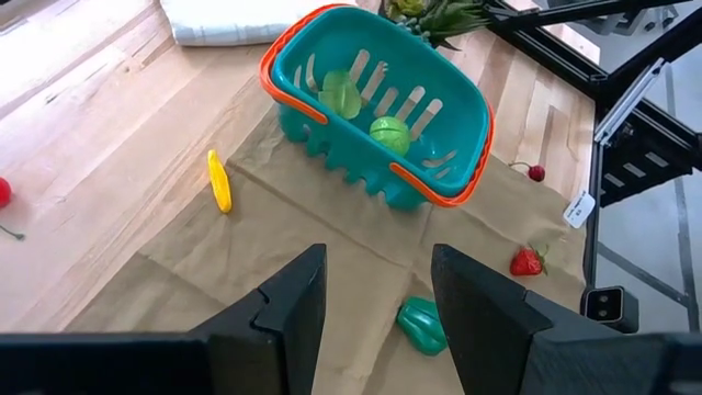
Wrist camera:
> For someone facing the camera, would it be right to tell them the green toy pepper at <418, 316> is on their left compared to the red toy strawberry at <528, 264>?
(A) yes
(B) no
B
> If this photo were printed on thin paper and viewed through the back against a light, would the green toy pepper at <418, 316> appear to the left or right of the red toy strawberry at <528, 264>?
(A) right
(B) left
A
